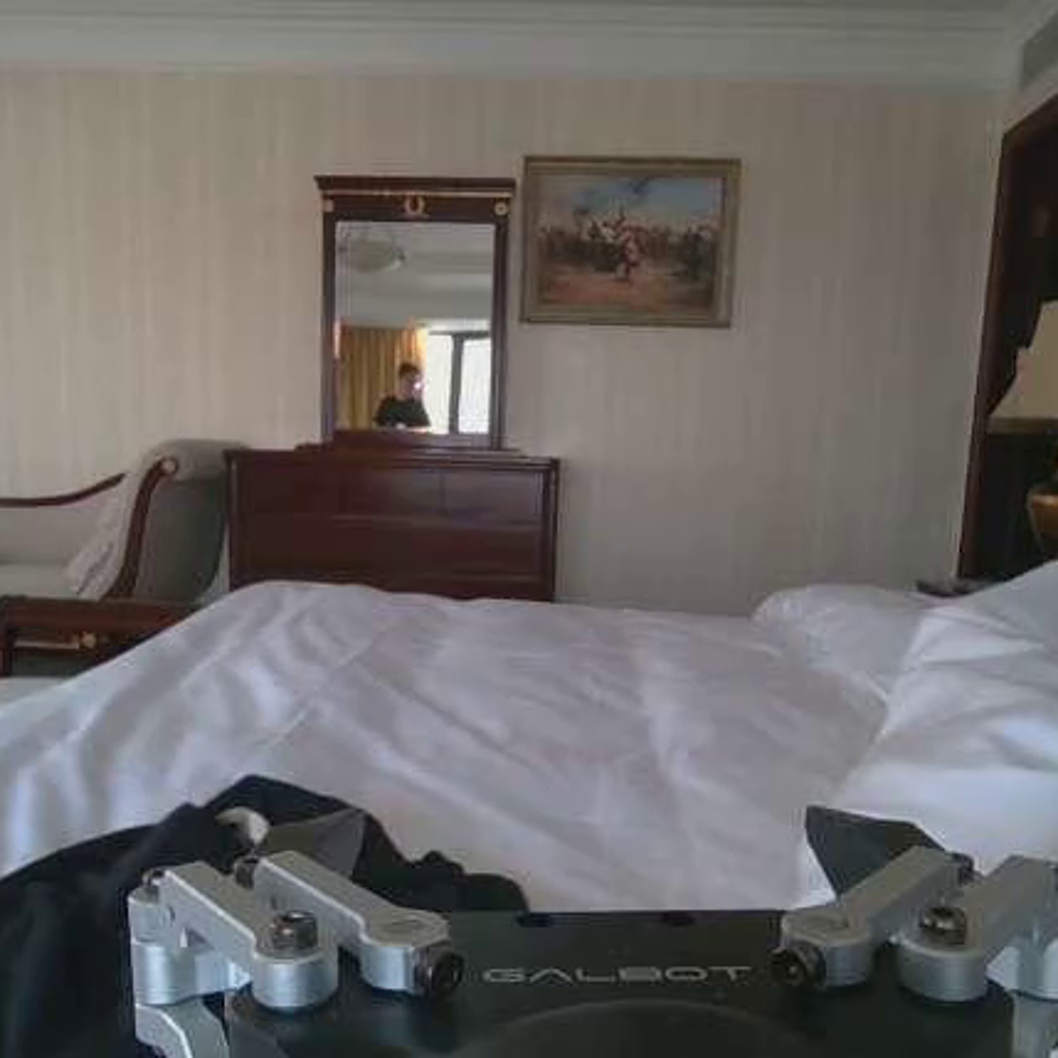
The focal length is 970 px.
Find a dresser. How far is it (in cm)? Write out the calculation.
Position in the image: (395, 519)
Edges: (230, 510), (555, 527)
Span in the image = √((555 − 230)² + (527 − 510)²) = 325 px
Physical span ≈ 114.5 cm
Distance = focal length × physical span / span in the image = 970 × 114.5 / 325 = 341.7 cm
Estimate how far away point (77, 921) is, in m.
0.58
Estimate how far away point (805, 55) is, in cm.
354.7
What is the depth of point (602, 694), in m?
1.20
